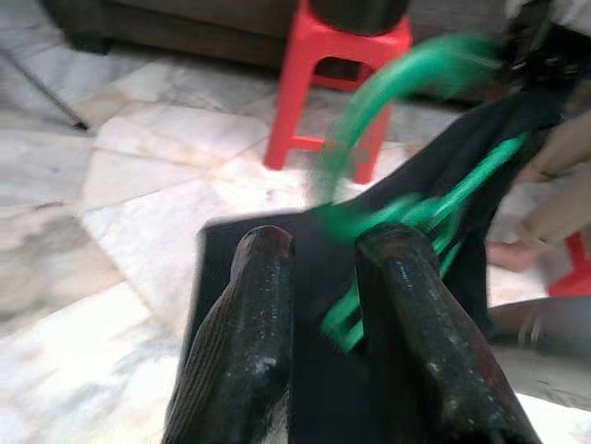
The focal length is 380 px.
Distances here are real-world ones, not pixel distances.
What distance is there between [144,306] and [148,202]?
0.273 meters

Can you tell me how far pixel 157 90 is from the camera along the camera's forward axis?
1149mm

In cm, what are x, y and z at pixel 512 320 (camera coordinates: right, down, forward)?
(23.1, 10.7, 39.3)

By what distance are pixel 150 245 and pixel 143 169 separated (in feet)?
0.752

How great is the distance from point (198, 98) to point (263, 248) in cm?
119.3

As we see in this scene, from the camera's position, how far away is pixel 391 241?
8.2cm

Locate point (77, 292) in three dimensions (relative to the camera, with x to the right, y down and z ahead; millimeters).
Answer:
(-470, 154, 784)

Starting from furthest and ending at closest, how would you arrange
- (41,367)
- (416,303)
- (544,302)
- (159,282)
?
(159,282) → (41,367) → (544,302) → (416,303)

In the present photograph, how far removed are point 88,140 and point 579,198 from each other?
1241 millimetres

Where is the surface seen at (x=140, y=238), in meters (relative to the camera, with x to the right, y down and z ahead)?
(-0.373, 0.042, 0.879)

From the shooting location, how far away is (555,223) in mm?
883

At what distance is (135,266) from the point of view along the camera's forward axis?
0.839 meters

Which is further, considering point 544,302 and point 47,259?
point 47,259

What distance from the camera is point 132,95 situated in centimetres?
111.5

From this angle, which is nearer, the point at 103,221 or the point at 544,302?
the point at 544,302

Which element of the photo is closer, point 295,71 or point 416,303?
point 416,303

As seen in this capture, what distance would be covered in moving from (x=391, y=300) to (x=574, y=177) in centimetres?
102.0

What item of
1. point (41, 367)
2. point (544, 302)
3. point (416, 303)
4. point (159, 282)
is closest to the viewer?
point (416, 303)

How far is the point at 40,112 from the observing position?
102.1 cm

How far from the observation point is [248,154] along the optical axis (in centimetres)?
108.8

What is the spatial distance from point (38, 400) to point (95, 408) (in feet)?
0.324

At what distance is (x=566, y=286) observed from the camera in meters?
0.964

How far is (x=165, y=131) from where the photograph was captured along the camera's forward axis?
106.3 cm
